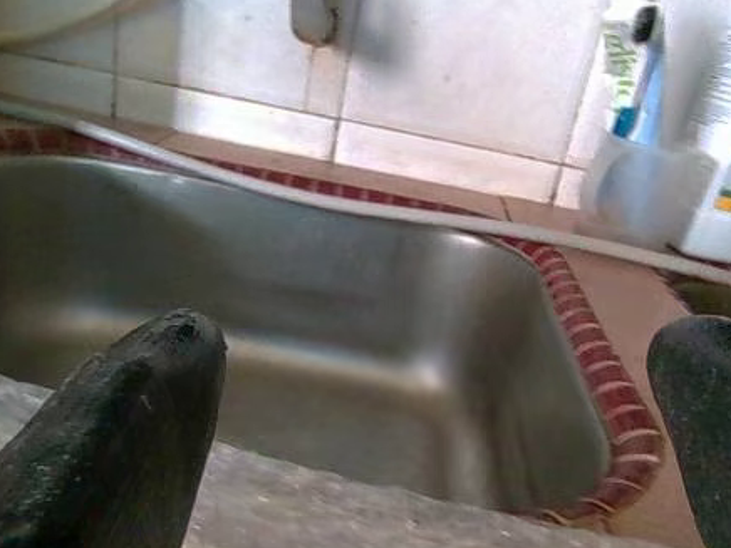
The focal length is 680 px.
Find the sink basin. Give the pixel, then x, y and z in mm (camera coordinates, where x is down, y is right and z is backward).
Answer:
(262, 302), at (23, -82, -536)

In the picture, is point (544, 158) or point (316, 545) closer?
point (316, 545)

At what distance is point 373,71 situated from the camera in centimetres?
55.7

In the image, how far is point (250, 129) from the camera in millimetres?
582

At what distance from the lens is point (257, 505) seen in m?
0.166

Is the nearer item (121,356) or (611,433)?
(121,356)

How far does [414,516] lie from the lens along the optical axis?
0.175 meters

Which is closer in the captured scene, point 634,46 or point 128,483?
point 128,483

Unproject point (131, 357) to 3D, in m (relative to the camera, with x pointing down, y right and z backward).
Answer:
(0.010, -0.028, -0.079)

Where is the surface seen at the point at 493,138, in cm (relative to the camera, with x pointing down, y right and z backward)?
(-11.5, 10.8, -56.9)

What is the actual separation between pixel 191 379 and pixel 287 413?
420 mm

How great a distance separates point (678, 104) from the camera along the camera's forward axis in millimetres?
541

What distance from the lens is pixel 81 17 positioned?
55.2 centimetres

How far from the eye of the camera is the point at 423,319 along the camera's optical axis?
52.4cm

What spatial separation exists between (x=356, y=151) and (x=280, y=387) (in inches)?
8.30

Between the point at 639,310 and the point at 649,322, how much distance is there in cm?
1.5

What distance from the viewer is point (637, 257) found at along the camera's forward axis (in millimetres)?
467

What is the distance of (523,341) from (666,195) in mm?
150
